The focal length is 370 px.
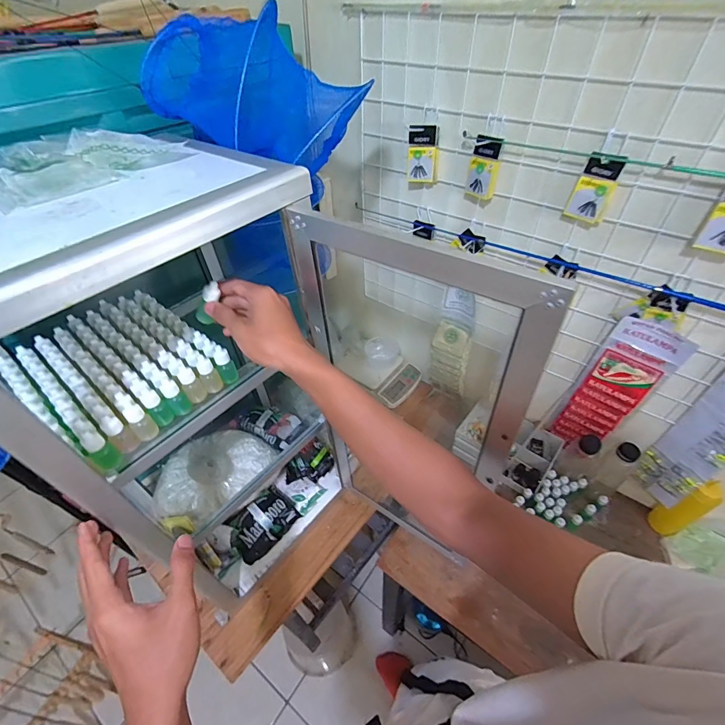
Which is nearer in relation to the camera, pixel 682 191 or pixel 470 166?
pixel 682 191

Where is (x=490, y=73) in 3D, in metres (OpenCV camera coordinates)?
(0.197, -0.444, 0.574)

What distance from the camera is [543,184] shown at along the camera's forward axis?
61.9cm

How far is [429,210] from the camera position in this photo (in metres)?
0.769

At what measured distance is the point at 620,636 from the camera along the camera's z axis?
9.94 inches

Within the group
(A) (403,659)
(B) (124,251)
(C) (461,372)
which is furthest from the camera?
(A) (403,659)

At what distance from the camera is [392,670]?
1.186 meters

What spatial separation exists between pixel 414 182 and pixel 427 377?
0.531 m

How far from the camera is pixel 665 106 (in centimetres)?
48.7

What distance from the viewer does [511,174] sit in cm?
64.5

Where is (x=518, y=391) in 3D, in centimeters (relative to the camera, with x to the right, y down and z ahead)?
(38.3, 7.1, 91.7)

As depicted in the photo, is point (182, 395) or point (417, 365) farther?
point (417, 365)

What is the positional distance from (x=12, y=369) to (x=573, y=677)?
67.4 centimetres

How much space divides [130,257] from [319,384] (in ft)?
0.688

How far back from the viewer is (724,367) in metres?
0.609

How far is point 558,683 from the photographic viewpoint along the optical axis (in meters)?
0.312

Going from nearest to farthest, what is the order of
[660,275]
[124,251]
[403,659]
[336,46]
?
1. [124,251]
2. [660,275]
3. [336,46]
4. [403,659]

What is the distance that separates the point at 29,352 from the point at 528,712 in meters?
0.675

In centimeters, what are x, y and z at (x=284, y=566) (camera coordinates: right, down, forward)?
(-15.3, 40.4, 73.8)

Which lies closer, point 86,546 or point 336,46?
point 86,546

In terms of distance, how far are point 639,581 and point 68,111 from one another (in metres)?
0.805

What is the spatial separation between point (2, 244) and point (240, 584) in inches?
26.13

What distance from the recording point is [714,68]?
0.459m
